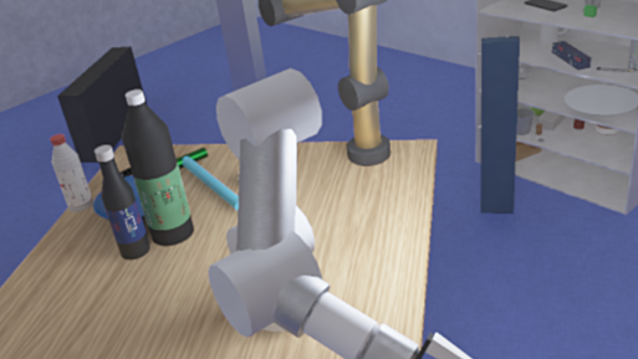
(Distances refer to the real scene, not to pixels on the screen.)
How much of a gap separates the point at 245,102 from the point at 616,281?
6.222 feet

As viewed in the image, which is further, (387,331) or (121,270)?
(121,270)

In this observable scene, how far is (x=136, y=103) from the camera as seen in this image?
1.20 meters

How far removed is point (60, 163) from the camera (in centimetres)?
141.8

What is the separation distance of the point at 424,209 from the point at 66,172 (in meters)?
0.75

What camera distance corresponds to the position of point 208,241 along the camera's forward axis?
1329 millimetres

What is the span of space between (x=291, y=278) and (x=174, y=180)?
55.3 centimetres

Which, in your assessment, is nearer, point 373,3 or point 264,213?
point 264,213

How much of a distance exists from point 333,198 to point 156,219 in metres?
0.36

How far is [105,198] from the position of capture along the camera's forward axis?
1.24 m

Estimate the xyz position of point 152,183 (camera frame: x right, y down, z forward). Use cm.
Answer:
(-31.1, 0.7, 125.4)

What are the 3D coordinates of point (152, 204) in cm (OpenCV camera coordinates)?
(-31.7, 4.7, 127.9)

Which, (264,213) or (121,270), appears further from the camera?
(121,270)

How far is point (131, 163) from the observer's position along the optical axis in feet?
4.09

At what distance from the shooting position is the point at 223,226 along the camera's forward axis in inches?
53.83

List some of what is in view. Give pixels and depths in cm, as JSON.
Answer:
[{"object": "bottle", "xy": [70, 175], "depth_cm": 143.5}, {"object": "hammer", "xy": [205, 175], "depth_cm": 150.1}]

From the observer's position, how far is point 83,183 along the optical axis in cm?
146.7

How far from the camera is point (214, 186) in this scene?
1.46m
